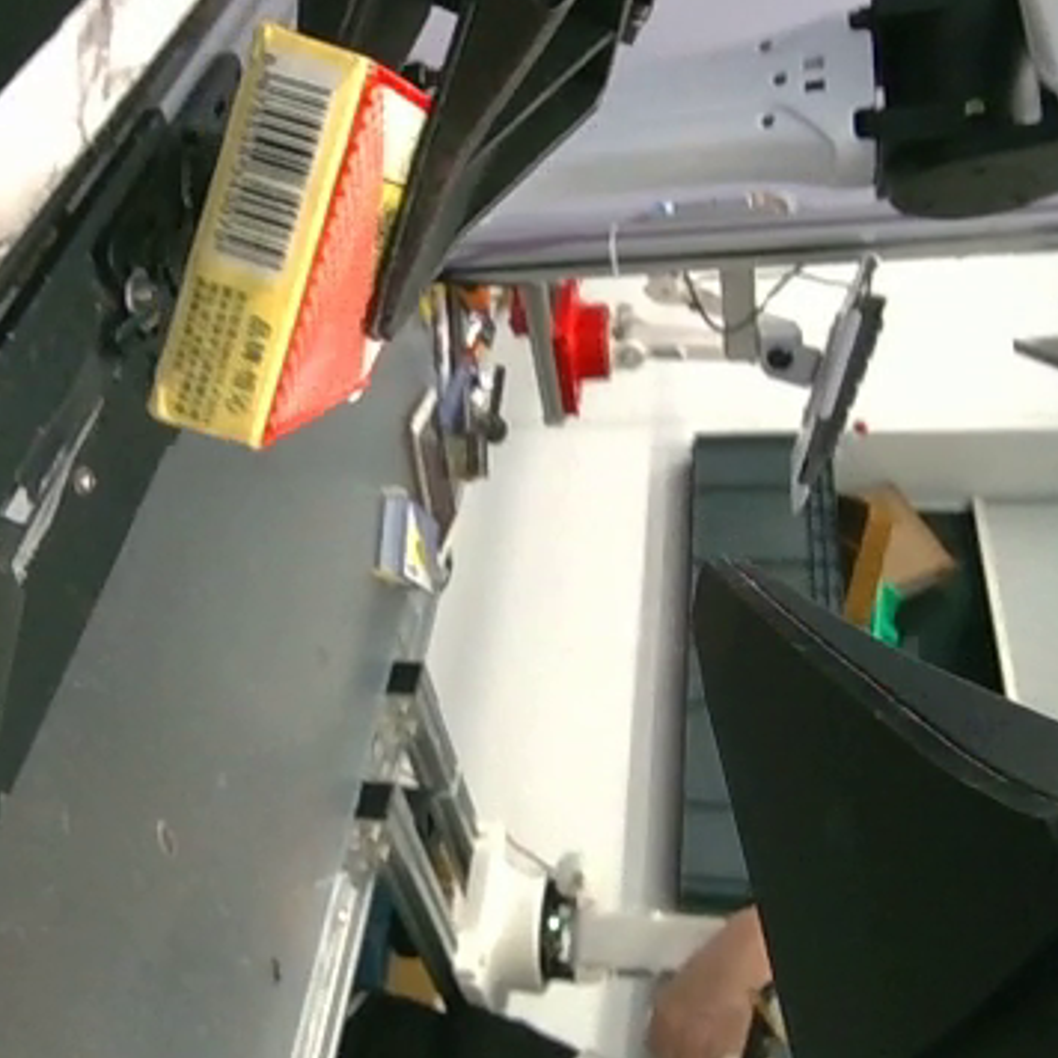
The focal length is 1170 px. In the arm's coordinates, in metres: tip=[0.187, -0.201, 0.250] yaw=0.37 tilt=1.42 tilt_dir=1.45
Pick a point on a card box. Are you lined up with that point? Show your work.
Card box: at (263, 245)
Where the gripper would land, going straight down: left of the image
Offset right in the image ≈ 0.021 m
Offset up in the image ≈ 0.055 m
Image right, in the arm's axes = (cos(yaw), sin(yaw)) = (cos(0.37), sin(0.37)) = (0.932, 0.362)
Image up, in the arm's axes = (-sin(yaw), cos(yaw)) = (-0.362, 0.932)
Move = offset right × image right + offset up × image up = 0.021 × (0.932, 0.362) + 0.055 × (-0.362, 0.932) = (0.000, 0.059) m
Goal = tip + move = (0.187, -0.201) + (0.000, 0.059) = (0.187, -0.142) m
Length of the move = √(0.000² + 0.059²) = 0.059 m
Lined up (within 0.02 m)? 0.059 ≥ 0.02, so no
